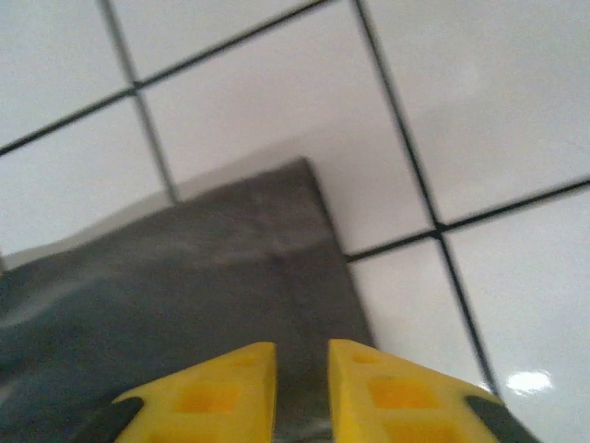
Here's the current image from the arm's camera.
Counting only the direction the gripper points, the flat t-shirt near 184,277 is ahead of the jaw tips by 6.5 centimetres.
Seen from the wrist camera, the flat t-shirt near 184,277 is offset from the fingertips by 5.1 centimetres left.
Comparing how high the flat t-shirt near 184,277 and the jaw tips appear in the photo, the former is higher.
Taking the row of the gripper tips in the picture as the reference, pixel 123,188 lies above it.
